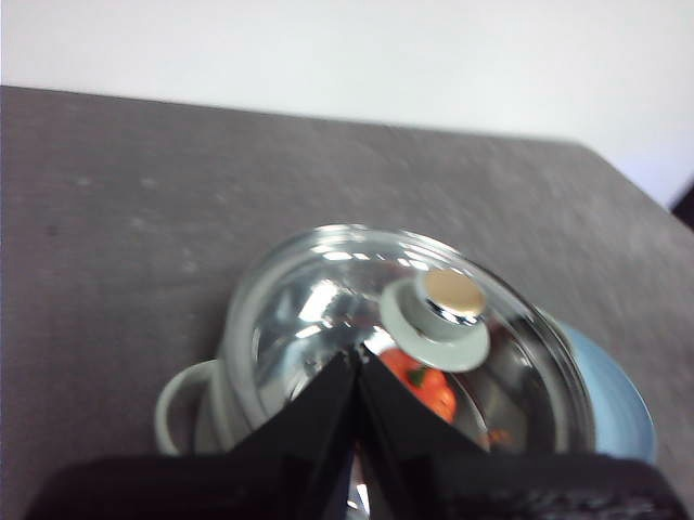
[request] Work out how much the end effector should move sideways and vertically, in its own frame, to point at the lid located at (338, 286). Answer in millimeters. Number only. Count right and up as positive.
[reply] [-13, -79]
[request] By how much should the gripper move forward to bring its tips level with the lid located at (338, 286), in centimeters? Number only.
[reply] 23.3
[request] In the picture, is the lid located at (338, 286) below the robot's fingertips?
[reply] no
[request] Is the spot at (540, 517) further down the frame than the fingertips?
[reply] yes
